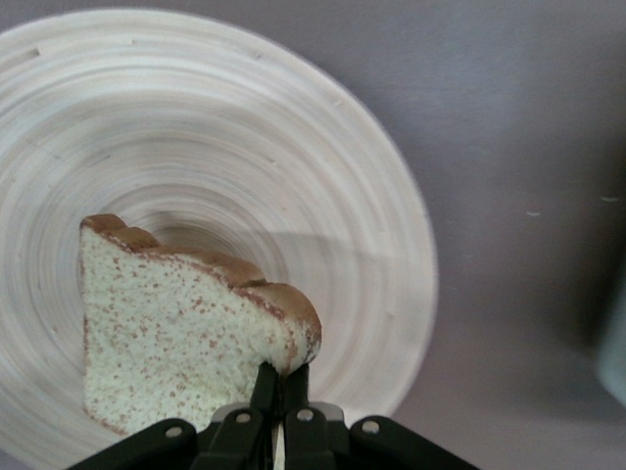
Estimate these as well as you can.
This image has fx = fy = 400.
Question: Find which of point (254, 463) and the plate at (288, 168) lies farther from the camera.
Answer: Farther: the plate at (288, 168)

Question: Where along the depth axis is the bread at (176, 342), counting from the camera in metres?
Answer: Its depth is about 0.165 meters.

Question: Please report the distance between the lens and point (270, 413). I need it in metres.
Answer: I'd estimate 0.126 meters.

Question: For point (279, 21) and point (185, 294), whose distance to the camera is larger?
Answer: Point (279, 21) is further away.

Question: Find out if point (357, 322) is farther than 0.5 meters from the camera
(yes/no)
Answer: No

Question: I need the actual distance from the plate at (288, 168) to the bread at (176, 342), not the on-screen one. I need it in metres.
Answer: Around 0.107 meters.

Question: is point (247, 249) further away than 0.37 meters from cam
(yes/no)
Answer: No

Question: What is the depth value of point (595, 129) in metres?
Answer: 0.240 meters, roughly.

